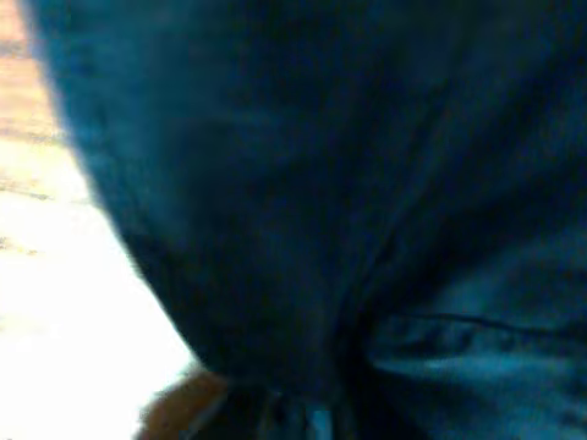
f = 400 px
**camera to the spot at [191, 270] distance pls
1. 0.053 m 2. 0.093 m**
2.

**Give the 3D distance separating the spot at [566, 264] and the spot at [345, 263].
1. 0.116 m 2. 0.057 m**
2.

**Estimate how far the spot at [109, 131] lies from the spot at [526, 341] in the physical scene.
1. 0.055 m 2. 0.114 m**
2.

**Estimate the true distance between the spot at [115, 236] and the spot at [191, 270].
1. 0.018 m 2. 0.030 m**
1.

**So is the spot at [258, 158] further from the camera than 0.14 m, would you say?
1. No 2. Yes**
1.

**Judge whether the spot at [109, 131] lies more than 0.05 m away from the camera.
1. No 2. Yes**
2.

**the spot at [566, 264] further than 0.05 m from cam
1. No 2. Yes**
2.

